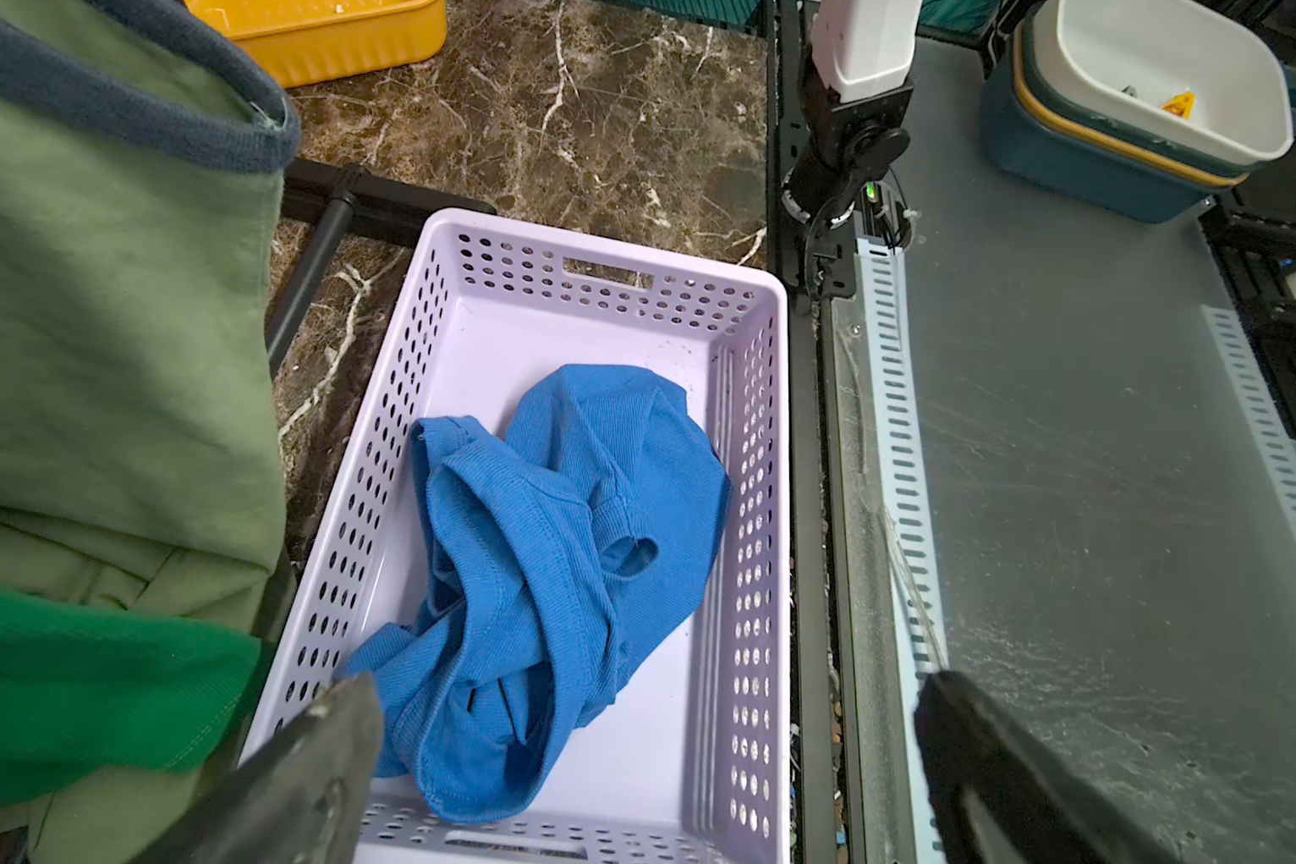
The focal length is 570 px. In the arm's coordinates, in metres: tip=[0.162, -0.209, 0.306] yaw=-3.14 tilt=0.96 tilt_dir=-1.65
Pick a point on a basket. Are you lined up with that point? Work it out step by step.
Basket: pixel (659, 811)
Where the gripper would land if lowered vertically: (588, 696)
Error right in the image ≈ 0.047 m
Error up in the image ≈ -0.056 m
Image right, in the arm's axes = (cos(yaw), sin(yaw)) = (cos(-3.14), sin(-3.14)) = (-1.000, -0.002)
Image up, in the arm's axes = (-sin(yaw), cos(yaw)) = (0.002, -1.000)
Move = error right × image right + error up × image up = 0.047 × (-1.000, -0.002) + (-0.056) × (0.002, -1.000) = (-0.047, 0.056) m
New position = tip + move = (0.162, -0.209) + (-0.047, 0.056) = (0.115, -0.153) m
Distance to move = √((-0.047)² + 0.056²) = 0.073 m
Lined up (within 0.02 m)? 0.073 ≥ 0.02, so no
